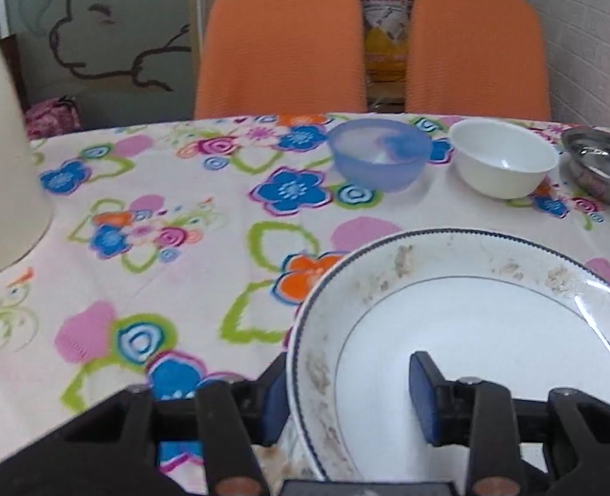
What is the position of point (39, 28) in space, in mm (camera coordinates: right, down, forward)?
(-1013, -794, 1255)

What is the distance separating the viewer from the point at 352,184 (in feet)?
1.33

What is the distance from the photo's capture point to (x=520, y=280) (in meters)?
0.19

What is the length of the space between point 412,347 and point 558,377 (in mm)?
67

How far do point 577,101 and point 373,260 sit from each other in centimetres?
113.4

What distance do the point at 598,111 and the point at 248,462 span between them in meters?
1.17

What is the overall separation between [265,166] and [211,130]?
0.12 meters

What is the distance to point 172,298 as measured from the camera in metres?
0.31

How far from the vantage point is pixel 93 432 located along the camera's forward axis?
0.267 feet

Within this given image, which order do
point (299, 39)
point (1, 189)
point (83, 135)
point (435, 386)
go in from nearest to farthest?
point (435, 386) → point (1, 189) → point (83, 135) → point (299, 39)

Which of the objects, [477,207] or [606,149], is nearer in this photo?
[477,207]

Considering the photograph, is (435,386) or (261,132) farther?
(261,132)

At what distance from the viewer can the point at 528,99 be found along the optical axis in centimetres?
93.4

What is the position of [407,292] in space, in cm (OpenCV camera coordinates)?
(4.4, 1.9, 18.3)

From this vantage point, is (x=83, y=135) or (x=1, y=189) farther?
(x=83, y=135)

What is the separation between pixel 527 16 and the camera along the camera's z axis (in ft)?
2.86

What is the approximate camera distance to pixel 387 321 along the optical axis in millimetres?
174

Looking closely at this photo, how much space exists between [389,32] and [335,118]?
0.81 meters

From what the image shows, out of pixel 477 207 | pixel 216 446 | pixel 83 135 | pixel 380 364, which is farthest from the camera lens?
pixel 83 135

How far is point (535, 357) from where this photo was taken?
16.8 cm

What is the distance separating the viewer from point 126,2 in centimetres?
124.7

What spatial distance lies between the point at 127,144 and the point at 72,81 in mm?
1215

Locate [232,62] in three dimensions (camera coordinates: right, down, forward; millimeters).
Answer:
(-169, -403, 894)
